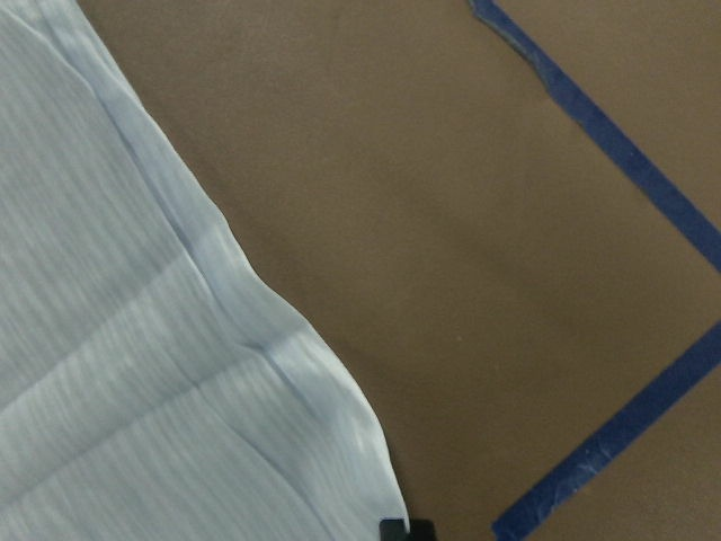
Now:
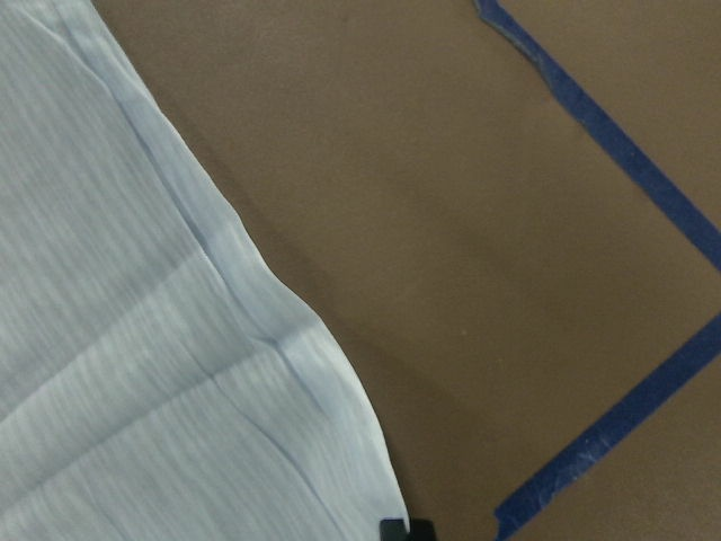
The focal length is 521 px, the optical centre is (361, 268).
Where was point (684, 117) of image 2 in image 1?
[684, 117]
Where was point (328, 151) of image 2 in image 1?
[318, 152]
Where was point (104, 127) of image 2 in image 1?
[86, 127]
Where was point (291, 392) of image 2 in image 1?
[279, 401]
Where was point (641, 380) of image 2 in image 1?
[642, 387]
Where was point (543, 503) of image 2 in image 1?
[542, 516]
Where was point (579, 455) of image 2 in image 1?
[579, 467]
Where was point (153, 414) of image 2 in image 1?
[136, 424]
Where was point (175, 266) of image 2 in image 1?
[159, 270]
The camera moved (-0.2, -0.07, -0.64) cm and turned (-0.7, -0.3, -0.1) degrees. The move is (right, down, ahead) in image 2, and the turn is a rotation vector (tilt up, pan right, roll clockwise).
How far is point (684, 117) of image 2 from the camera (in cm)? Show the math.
Match in image 1: (684, 117)
Lens distortion: small
With the camera's turn undone = (684, 117) rotated by (0.7, 0.3, 0.1) degrees = (689, 110)
Disparity in y = 110 - 117 = -7 px, too small to triangulate
Estimated depth ≈ 18.9 cm
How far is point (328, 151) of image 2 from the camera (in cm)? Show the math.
Match in image 1: (318, 152)
Lens distortion: small
With the camera's turn undone = (318, 152) rotated by (0.7, 0.3, 0.1) degrees = (321, 145)
Disparity in x = 321 - 328 = -7 px, too small to triangulate
Estimated depth ≈ 19.5 cm
